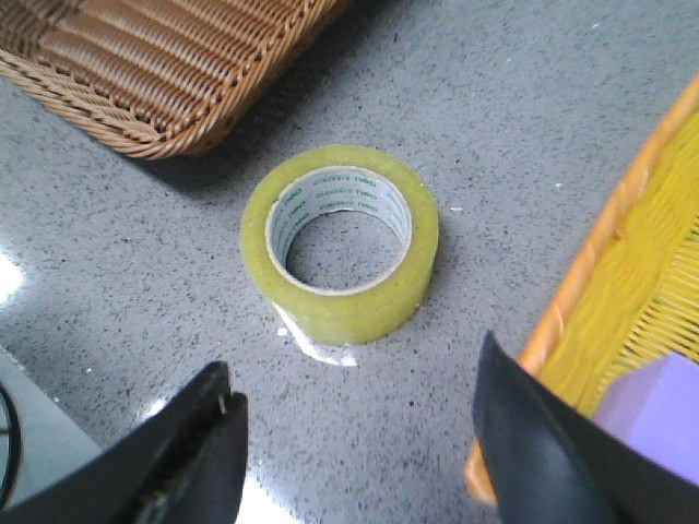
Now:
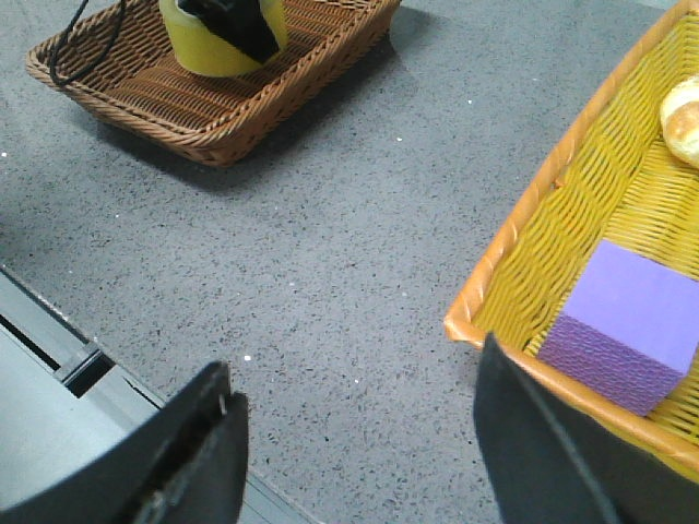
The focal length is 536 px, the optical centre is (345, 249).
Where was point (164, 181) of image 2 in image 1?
[126, 174]
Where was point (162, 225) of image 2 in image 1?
[126, 240]
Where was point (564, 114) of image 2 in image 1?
[626, 83]
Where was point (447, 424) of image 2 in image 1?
out of view
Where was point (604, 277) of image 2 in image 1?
[672, 416]
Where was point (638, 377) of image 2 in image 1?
out of view
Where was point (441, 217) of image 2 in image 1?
[463, 240]
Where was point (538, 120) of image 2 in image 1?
[593, 92]
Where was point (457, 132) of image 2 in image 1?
[488, 108]
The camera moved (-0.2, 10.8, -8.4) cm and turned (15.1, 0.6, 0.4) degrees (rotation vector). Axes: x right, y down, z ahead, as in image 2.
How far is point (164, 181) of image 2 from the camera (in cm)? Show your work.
Match in image 1: (126, 174)
Lens distortion: small
Corrected for the turn = (126, 174) rotated by (-15.1, -0.6, -0.4) degrees = (120, 318)
Parallax in y = 318 - 181 = 137 px
Pixels from centre = 318 - 249 = 69 px
Depth = (focal length * move down - pixels from centre * move ahead) / parallax = (536 * 10.8 - 69 * (-8.4)) / 137 = (5788.8 - (-579.6)) / 137 = 6368.4 / 137 = 46.5 cm
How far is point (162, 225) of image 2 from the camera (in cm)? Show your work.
Match in image 1: (126, 240)
Lens distortion: small
Corrected for the turn = (126, 240) rotated by (-15.1, -0.6, -0.4) degrees = (113, 386)
Parallax in y = 386 - 225 = 161 px
Pixels from centre = 386 - 249 = 137 px
Depth = (focal length * move down - pixels from centre * move ahead) / parallax = (536 * 10.8 - 137 * (-8.4)) / 161 = (5788.8 - (-1150.8)) / 161 = 6939.6 / 161 = 43.1 cm
